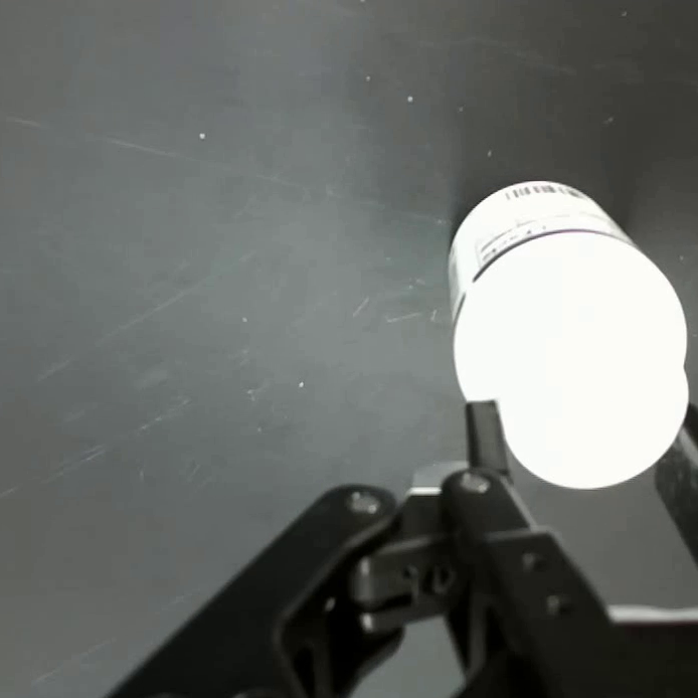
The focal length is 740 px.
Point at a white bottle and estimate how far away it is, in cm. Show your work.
Location: (567, 308)
Edges: (488, 399), (651, 262)
Apparent size = sqrt((651 - 488)^2 + (399 - 262)^2) = 213 px
Physical size ≈ 4.6 cm
Depth = focal length * physical size / apparent size = 740 * 4.6 / 213 = 16.0 cm
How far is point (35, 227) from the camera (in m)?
0.241
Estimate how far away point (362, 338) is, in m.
0.257
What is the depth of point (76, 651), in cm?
31.7
